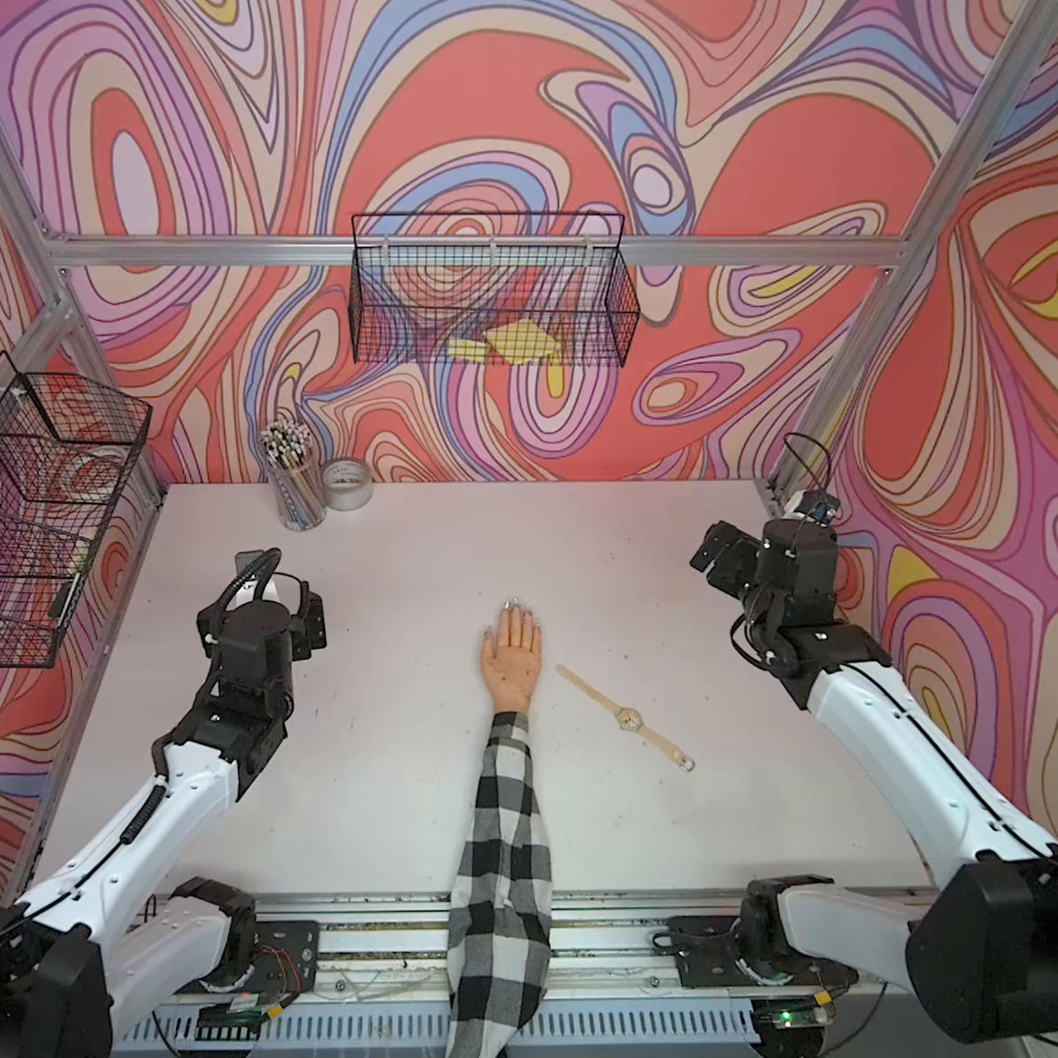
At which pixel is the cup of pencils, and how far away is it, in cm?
(293, 460), 104.1 cm
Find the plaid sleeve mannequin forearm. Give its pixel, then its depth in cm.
(501, 907), 74.6 cm
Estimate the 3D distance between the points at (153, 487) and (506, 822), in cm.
87.7
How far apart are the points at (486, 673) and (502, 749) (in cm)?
12.9
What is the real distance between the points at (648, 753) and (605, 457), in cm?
55.7
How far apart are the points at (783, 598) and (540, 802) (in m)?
0.43
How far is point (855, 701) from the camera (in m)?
0.53
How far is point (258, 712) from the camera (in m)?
0.63
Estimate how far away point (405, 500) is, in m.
1.22
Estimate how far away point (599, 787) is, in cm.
87.9
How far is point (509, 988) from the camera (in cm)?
68.4
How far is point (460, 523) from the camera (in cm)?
124.7
